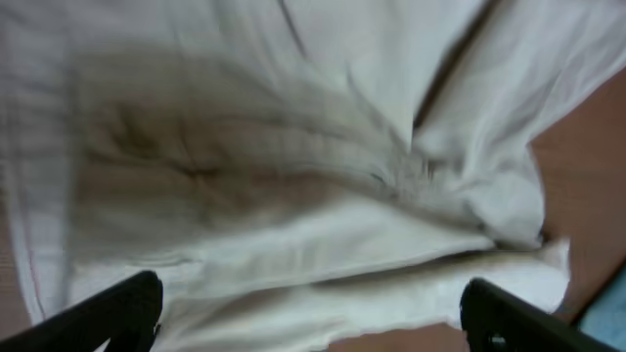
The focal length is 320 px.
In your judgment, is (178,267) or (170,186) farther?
(178,267)

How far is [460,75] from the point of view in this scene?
22.4cm

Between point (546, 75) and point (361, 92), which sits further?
point (546, 75)

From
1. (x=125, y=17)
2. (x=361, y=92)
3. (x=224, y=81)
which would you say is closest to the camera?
(x=125, y=17)

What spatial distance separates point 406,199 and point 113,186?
0.684ft

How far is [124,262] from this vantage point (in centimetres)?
19.8

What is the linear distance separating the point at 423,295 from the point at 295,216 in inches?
7.05

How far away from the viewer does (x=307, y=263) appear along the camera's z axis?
10.11 inches

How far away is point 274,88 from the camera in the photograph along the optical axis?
0.591 ft

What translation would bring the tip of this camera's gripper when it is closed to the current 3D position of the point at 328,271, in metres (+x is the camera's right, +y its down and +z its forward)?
(0.013, 0.046, 0.174)

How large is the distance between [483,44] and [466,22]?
0.023m

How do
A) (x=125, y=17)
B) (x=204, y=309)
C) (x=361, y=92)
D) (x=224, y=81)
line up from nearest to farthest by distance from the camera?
(x=125, y=17) → (x=224, y=81) → (x=361, y=92) → (x=204, y=309)

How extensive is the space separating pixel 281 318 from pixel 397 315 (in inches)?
5.01

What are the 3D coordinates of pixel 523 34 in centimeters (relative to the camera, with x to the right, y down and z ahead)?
(14.9, -10.1, 22.3)

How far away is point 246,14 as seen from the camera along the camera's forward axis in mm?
158

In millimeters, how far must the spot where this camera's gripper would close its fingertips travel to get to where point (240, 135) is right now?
116

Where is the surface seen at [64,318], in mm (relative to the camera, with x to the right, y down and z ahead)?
(-50, 28, 63)

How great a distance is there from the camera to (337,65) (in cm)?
18.8

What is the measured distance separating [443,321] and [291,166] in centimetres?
30.1

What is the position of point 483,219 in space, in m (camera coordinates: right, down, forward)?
(0.170, 0.043, 0.317)

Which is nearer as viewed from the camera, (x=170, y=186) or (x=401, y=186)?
(x=170, y=186)

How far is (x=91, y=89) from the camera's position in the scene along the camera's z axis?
14.9cm

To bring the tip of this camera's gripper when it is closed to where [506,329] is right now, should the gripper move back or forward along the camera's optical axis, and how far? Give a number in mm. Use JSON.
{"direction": "back", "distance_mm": 21}

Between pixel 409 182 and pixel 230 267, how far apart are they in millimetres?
153

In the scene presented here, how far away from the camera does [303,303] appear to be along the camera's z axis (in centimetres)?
27.2

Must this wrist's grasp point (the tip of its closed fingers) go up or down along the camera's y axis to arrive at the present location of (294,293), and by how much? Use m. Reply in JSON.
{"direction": "down", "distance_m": 0.064}

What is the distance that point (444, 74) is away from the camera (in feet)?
0.718
